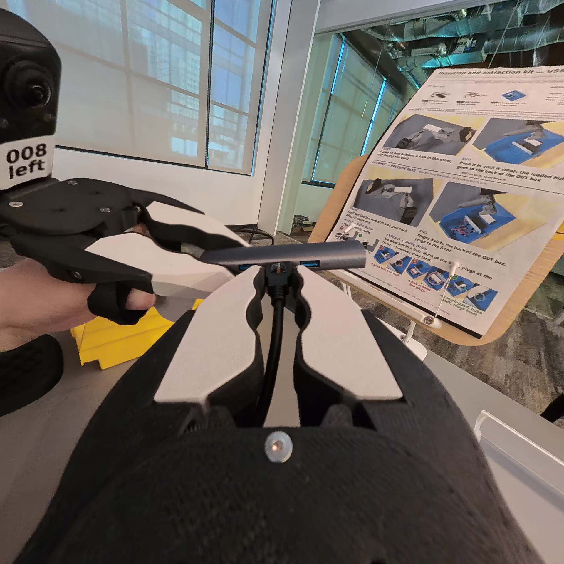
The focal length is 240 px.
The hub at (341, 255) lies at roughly 151mm from the camera.
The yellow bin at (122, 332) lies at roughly 311mm from the camera.
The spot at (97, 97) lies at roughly 2037mm from the camera.
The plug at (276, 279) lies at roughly 134mm from the camera.
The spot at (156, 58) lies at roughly 2190mm from the camera.
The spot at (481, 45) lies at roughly 2909mm from the camera.
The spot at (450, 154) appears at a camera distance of 373mm.
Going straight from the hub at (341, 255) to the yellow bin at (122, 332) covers 307mm.
